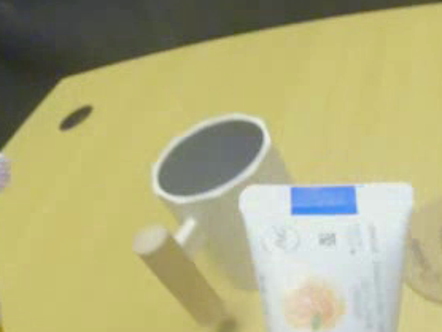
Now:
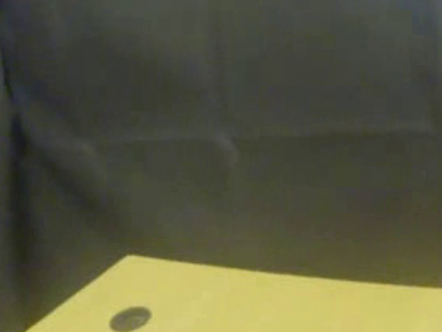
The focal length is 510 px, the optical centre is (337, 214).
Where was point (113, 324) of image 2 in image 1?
[61, 128]
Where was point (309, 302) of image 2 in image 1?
[223, 62]
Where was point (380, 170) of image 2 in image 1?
out of view
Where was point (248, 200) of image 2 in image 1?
[155, 5]
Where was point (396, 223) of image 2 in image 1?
out of view
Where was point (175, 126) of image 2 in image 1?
out of view
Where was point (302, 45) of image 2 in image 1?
out of view
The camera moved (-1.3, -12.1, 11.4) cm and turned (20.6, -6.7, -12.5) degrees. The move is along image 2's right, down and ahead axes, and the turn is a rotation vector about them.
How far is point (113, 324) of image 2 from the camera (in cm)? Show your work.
Same point in image 1: (61, 128)
Lens distortion: too large to triangulate
Estimated depth ≈ 56.4 cm
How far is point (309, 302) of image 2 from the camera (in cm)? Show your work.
Same point in image 1: (223, 62)
Lens distortion: too large to triangulate
Estimated depth ≈ 56.9 cm
